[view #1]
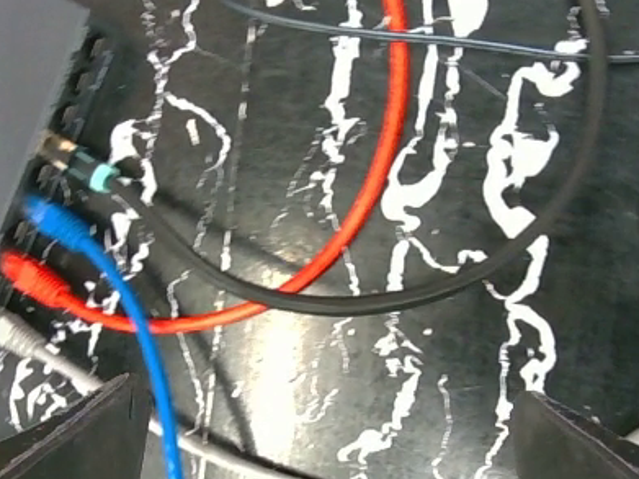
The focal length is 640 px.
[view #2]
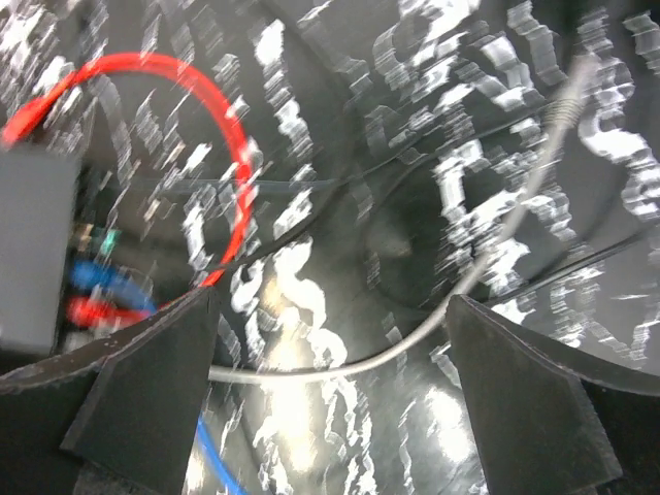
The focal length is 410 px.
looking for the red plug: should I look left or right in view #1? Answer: Left.
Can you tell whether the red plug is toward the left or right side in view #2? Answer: Left.
